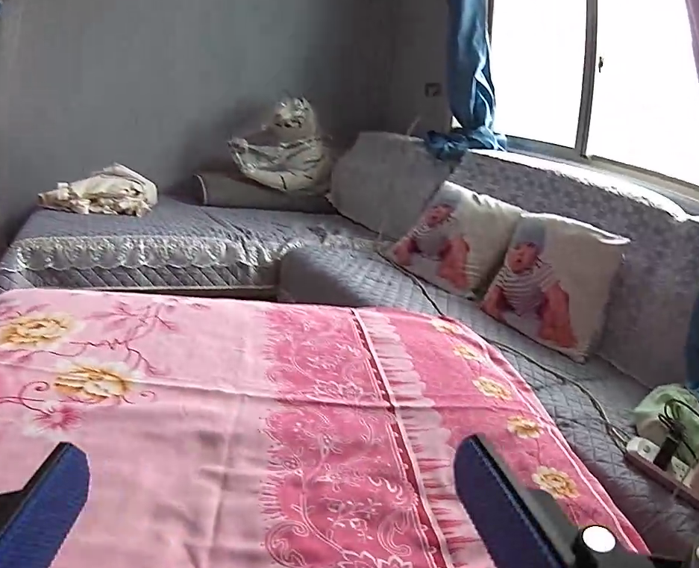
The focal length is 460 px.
Question: Camera distance of point (628, 351)?
A. 53.3 cm B. 112.0 cm
Answer: B

Question: Point (401, 431) or point (309, 253): which one is nearer the camera?
A. point (309, 253) B. point (401, 431)
Answer: B

Question: Measure the straight-line distance from point (507, 73) to point (471, 558).
A. 84.3 cm B. 399.9 cm C. 141.6 cm D. 238.0 cm
Answer: D

Question: I need to know which of point (471, 558) and point (507, 73) is farther from the camera.
A. point (507, 73) B. point (471, 558)
Answer: A

Question: Tell me whether point (568, 176) is closer to the camera than point (228, 468).
A. Yes B. No
Answer: B

